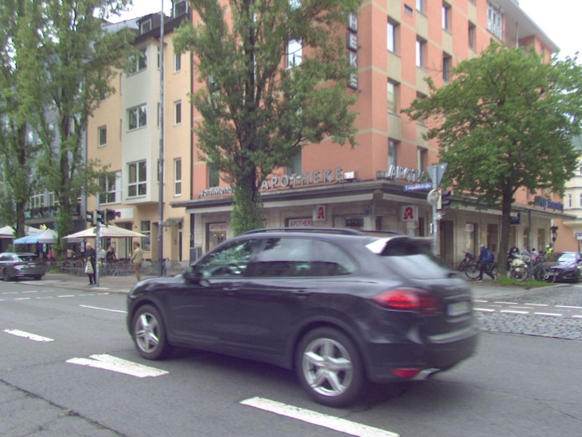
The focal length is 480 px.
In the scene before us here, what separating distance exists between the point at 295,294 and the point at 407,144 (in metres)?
21.6

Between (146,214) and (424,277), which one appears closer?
(424,277)

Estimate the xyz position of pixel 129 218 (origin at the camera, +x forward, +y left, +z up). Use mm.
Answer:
(35677, 12201, -41)

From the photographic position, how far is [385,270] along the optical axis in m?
4.74

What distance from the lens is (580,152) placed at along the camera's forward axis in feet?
60.5

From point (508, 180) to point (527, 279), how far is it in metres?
16.9

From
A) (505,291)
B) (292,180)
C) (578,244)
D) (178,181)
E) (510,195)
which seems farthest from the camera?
(578,244)

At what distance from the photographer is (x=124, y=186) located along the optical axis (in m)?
34.0

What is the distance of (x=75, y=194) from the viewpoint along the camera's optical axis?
99.1ft

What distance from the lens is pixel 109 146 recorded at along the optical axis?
37.7m

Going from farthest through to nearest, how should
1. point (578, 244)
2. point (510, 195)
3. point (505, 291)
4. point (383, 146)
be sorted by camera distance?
point (578, 244)
point (383, 146)
point (510, 195)
point (505, 291)

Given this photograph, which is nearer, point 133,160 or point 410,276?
point 410,276

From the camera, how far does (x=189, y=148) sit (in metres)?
31.5

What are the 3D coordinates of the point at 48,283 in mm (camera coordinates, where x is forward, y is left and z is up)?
(23100, 11997, -3104)

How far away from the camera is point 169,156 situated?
32775 millimetres

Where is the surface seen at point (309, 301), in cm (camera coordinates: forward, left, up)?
(478, -18, -80)

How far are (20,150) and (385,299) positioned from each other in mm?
38271

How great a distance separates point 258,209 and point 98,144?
79.0 ft

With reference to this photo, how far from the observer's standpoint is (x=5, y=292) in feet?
56.5

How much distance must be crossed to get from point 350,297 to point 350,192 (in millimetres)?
17657

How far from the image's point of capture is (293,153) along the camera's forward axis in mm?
19684

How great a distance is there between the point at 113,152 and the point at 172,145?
24.8 ft

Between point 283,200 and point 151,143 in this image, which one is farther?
point 151,143
